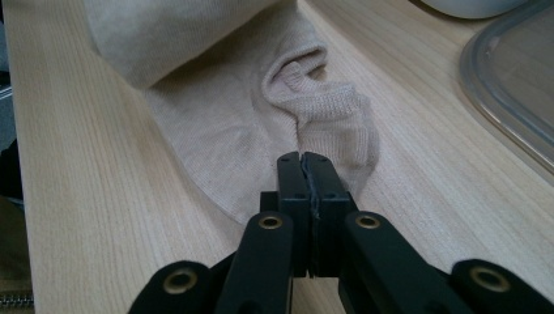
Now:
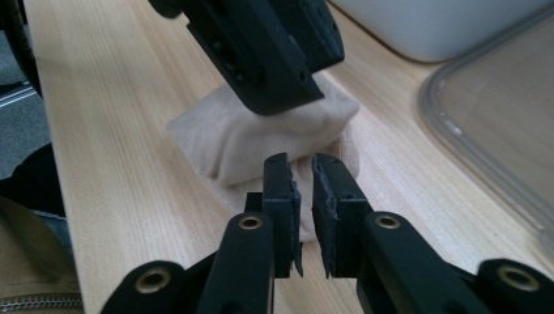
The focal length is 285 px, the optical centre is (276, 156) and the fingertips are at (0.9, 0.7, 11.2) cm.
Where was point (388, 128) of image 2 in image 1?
[420, 104]
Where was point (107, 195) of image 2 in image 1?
[73, 187]
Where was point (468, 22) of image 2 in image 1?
out of view
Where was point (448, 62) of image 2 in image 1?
[500, 17]
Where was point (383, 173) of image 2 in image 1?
[413, 160]
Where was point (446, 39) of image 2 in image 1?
out of view
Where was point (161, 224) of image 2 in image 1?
[133, 222]
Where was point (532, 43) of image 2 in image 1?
out of view
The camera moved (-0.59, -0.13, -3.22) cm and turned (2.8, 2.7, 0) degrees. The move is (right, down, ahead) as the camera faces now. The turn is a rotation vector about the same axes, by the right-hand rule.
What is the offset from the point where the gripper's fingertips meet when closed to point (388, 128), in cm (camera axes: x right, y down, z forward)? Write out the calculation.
In image 1: (420, 104)
Lens distortion: small
Corrected for the turn = (420, 104) rotated by (-2.8, -2.7, 0) degrees = (403, 119)
Disparity in x = 403 - 388 = 15 px
Pixels from centre = 403 - 276 = 127 px
Depth = (focal length · move right - pixels from centre · move ahead) / disparity = (285 · (-0.59) - 127 · (-3.22)) / 15 = (-168.15 - (-408.94)) / 15 = 240.79 / 15 = 16.1 cm
Right of the camera = (x - centre x) · depth / focal length = (388 - 276) · 16.1 / 285 = 6.3 cm
Down from the camera = (y - centre y) · depth / focal length = (128 - 156) · 16.1 / 285 = -1.6 cm
From the fingertips = (right, down, depth) - fingertips = (6.3, -1.6, 16.1) - (0.9, 0.7, 11.2) = (5.4, -2.3, 4.9) cm
Between the fingers? no
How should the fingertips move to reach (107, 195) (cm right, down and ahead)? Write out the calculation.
In image 1: (73, 187)
Lens distortion: small
Corrected for the turn = (73, 187) rotated by (-2.8, -2.7, 0) degrees = (51, 203)
Disparity in x = 51 - 107 = -56 px
Pixels from centre = 51 - 276 = -225 px
Depth = (focal length · move right - pixels from centre · move ahead) / disparity = (285 · (-0.59) - (-225) · (-3.22)) / (-56) = (-168.15 - 724.5) / (-56) = -892.65 / (-56) = 15.9 cm
Right of the camera = (x - centre x) · depth / focal length = (107 - 276) · 15.9 / 285 = -9.4 cm
Down from the camera = (y - centre y) · depth / focal length = (195 - 156) · 15.9 / 285 = 2.2 cm
From the fingertips = (right, down, depth) - fingertips = (-9.4, 2.2, 15.9) - (0.9, 0.7, 11.2) = (-10.3, 1.5, 4.7) cm
Between the fingers? no
